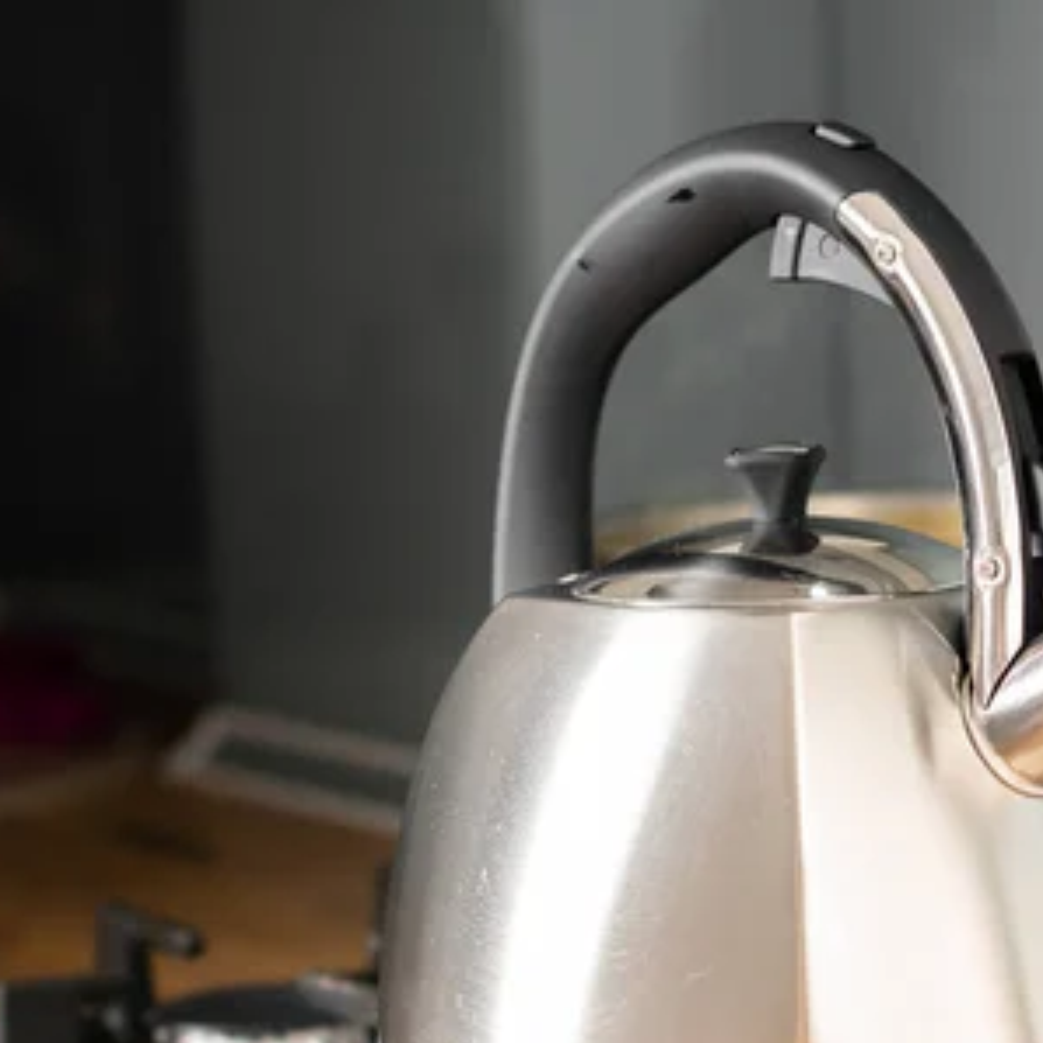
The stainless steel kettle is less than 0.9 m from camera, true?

No

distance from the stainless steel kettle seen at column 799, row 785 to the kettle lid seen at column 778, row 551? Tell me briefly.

Straight line: 0.09 m.

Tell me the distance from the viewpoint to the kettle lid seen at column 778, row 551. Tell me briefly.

Depth: 1.39 m.

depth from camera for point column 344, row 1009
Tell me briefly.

About 1.69 m from the camera.

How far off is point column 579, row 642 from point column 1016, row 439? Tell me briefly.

Looks like 0.13 m.

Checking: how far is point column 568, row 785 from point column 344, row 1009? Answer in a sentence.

I'd say 0.37 m.

